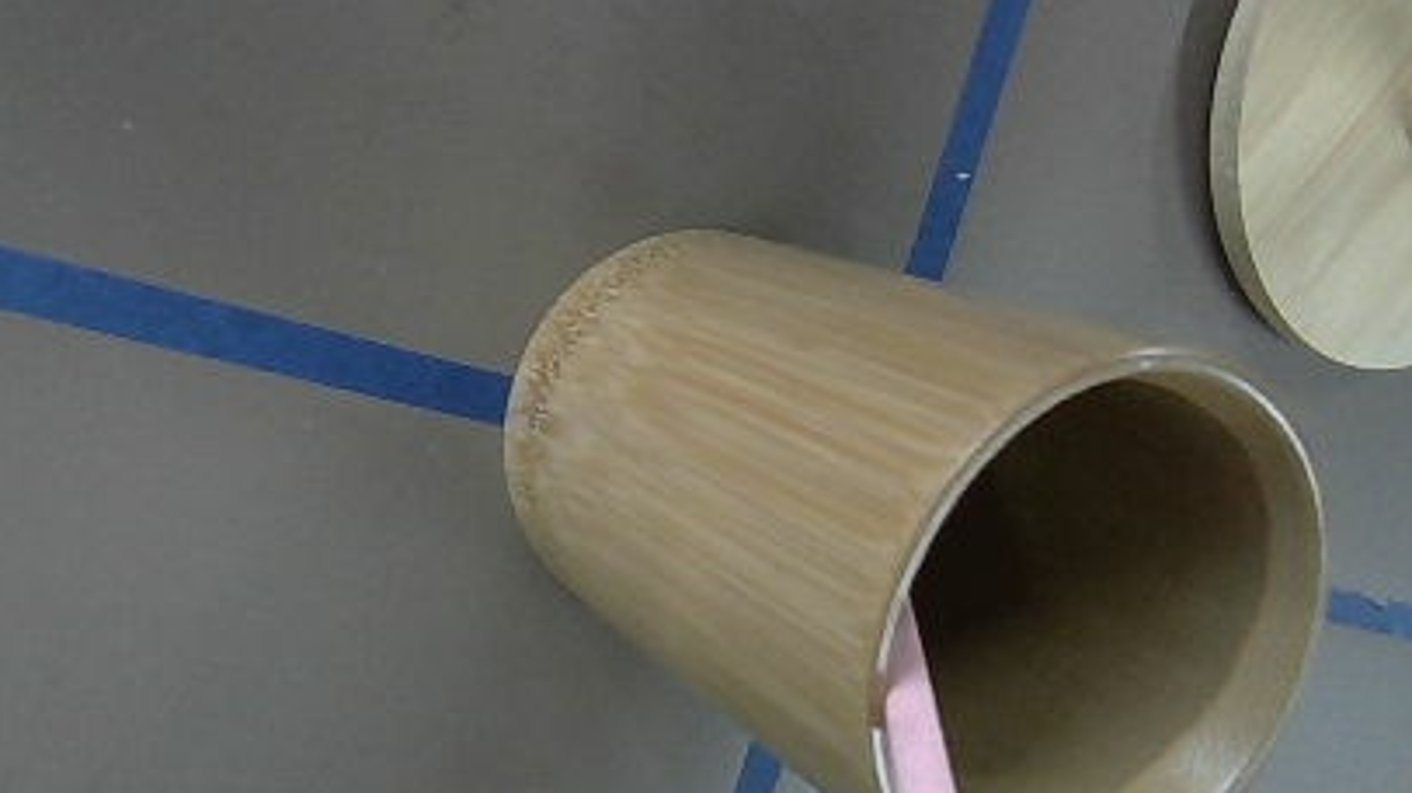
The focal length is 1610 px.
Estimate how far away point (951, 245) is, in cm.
34.5
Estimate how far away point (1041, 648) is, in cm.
27.9
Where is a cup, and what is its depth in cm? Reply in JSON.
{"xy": [763, 439], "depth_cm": 23.3}
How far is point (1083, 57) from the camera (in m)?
0.348
